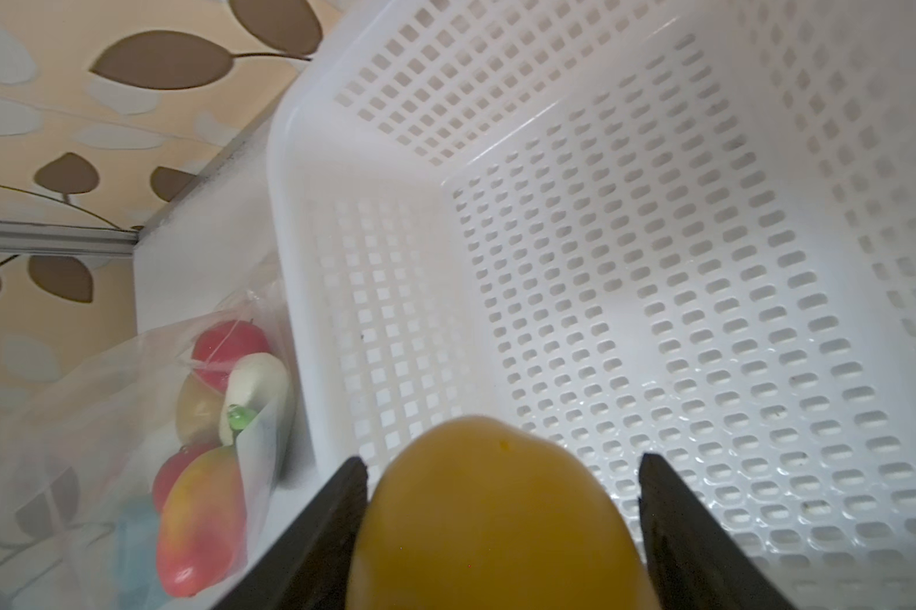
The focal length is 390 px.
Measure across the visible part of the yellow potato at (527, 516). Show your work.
Physical size ≈ 5.0 cm
Opposite edges: (365, 516), (620, 516)
Size in pixels = 620 - 365 = 255 px
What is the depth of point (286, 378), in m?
0.342
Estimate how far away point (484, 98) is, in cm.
22.8
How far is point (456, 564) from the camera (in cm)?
6.5
